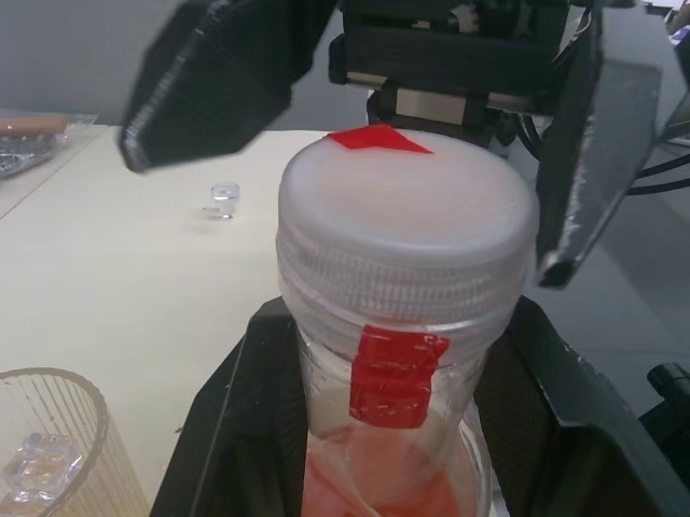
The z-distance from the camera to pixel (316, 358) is 0.064 metres.
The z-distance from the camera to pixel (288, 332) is 0.068 metres.
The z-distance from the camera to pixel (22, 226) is 0.389 metres.
